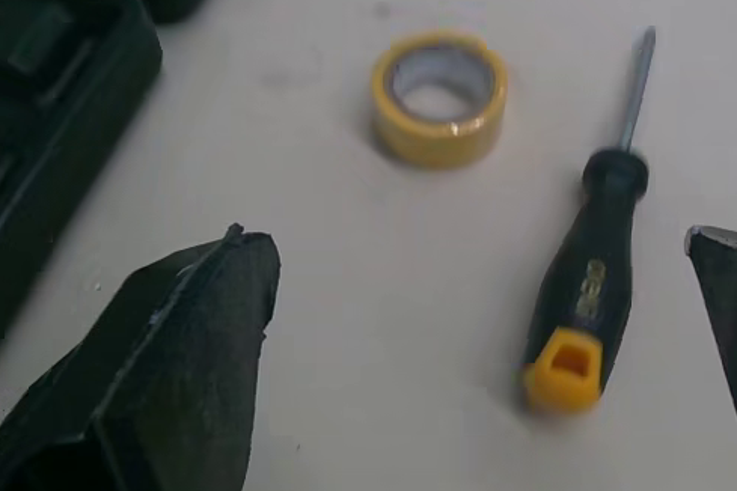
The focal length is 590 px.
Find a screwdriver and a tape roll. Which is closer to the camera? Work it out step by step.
Screwdriver: at (584, 301), depth ~ 15.0 cm
Tape roll: at (454, 60), depth ~ 20.9 cm
Depths: 15.0 < 20.9
Closer: screwdriver
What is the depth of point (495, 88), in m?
0.198
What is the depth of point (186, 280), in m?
0.070
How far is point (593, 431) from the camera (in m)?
0.148
